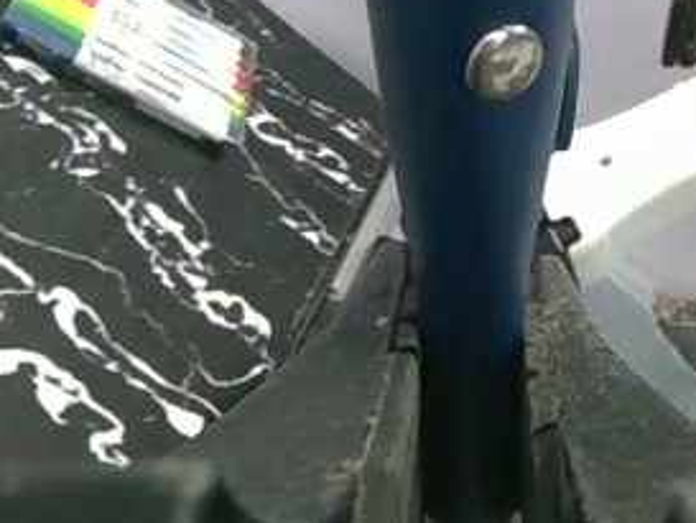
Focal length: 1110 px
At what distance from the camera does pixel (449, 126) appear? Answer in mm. Maybe 94 millimeters.
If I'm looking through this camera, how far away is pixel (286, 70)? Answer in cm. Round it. I'd estimate 75 centimeters.
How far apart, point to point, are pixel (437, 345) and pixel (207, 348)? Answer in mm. It's about 453 millimeters.
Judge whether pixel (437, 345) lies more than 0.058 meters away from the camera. Yes.
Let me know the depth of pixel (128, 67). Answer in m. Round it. I'd estimate 0.63 meters.
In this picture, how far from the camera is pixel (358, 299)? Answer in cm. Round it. About 12 centimeters.
